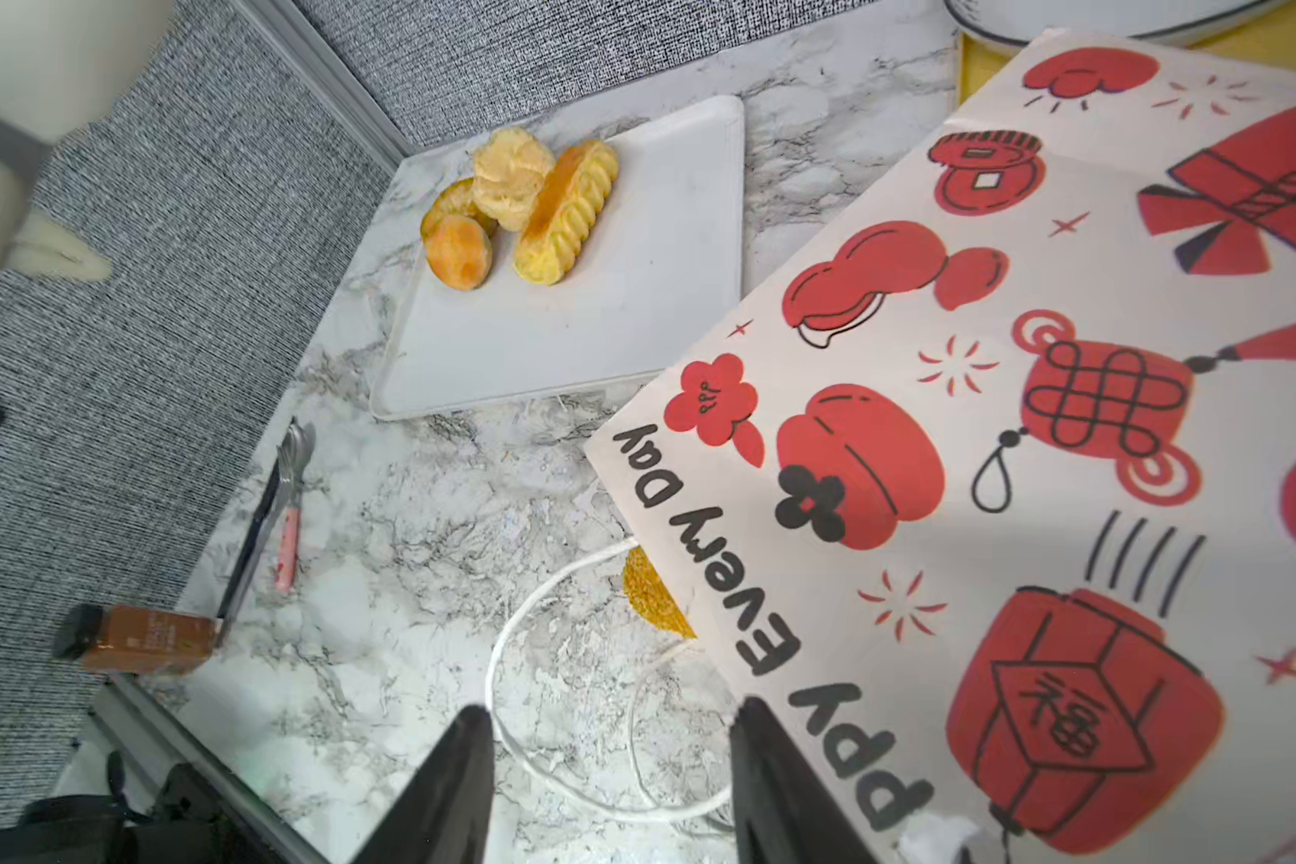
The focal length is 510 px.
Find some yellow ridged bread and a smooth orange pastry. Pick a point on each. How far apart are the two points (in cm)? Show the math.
Yellow ridged bread: at (576, 189), depth ≈ 47.9 cm
Smooth orange pastry: at (460, 246), depth ≈ 51.4 cm
Difference in the image plane ≈ 12.5 cm
Depth difference = 51.4 - 47.9 = 3.5 cm
Distance = sqrt(difference in the image plane^2 + depth difference^2) = sqrt(12.5^2 + 3.5^2) = 13.0 cm
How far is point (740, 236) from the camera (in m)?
0.41
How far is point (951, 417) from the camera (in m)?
0.18
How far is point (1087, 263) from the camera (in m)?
0.17
